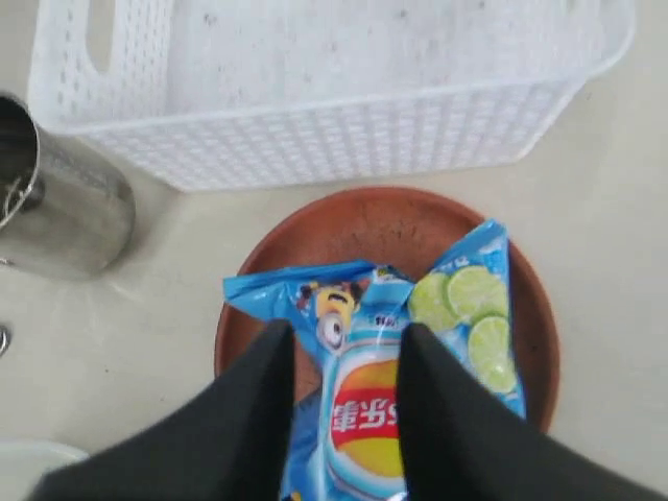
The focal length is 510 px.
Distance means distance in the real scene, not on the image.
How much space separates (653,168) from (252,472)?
0.812ft

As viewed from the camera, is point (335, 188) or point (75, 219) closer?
point (75, 219)

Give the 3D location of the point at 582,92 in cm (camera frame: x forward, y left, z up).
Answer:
(25.9, -12.5, 6.8)

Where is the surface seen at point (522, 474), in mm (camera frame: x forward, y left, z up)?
(61, -22, -29)

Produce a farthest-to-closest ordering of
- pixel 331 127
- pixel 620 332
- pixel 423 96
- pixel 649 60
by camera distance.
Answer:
pixel 649 60 → pixel 620 332 → pixel 331 127 → pixel 423 96

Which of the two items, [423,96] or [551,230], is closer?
[423,96]

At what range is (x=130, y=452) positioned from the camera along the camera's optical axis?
0.063 m

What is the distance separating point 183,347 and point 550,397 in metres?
0.171

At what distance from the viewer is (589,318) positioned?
0.234 m

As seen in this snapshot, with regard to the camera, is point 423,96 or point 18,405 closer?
point 423,96

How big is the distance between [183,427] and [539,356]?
0.186m

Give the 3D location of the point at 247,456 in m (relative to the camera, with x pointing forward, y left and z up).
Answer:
(0.065, 0.011, -0.029)

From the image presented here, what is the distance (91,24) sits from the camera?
0.318 meters

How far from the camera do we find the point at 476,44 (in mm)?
274

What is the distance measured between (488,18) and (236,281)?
0.196 meters

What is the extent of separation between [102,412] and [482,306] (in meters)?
0.191

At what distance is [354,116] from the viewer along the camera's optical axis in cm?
19.4

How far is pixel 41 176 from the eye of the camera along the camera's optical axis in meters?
0.200

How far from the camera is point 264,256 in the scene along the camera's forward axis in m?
0.249

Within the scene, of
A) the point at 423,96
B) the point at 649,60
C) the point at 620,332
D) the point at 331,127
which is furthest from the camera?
the point at 649,60

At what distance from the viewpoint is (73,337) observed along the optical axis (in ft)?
0.884

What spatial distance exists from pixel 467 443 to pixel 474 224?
176 mm

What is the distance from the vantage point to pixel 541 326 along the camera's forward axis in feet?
0.723
